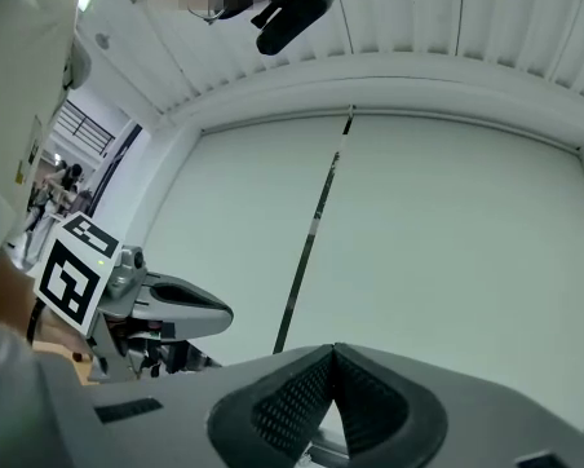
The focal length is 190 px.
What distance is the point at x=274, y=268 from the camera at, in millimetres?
about 1078 millimetres

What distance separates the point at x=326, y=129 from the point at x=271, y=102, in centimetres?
about 59.1 centimetres

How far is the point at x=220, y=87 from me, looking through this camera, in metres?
about 1.874 metres

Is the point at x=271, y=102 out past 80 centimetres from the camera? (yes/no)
yes

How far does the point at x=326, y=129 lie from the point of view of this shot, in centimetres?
about 135.1 centimetres

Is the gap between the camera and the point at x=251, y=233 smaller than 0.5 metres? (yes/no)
no

